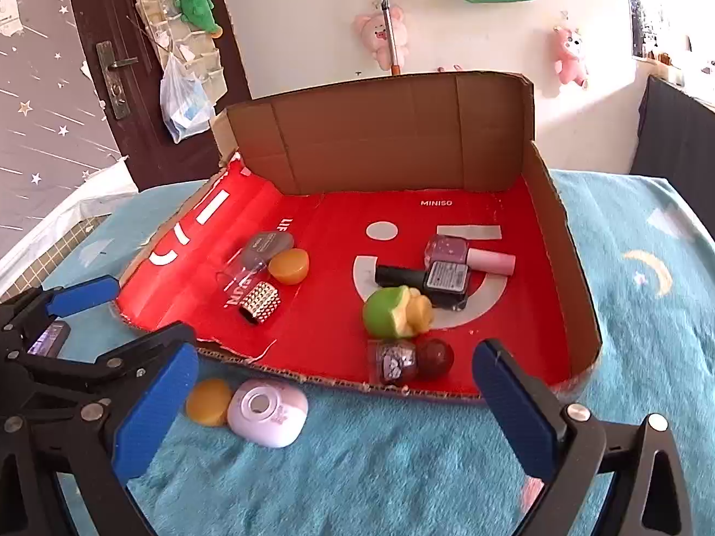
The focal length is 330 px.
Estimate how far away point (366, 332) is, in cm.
24.3
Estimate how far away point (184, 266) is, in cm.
32.2
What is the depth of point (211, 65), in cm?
111.3
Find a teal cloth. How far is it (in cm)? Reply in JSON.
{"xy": [382, 486], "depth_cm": 15.4}
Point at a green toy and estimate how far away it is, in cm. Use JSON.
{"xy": [195, 4], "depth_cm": 88.4}
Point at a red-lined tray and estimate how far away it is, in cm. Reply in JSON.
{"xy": [316, 336], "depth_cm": 25.0}
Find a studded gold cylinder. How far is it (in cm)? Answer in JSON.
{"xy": [261, 301], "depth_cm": 26.2}
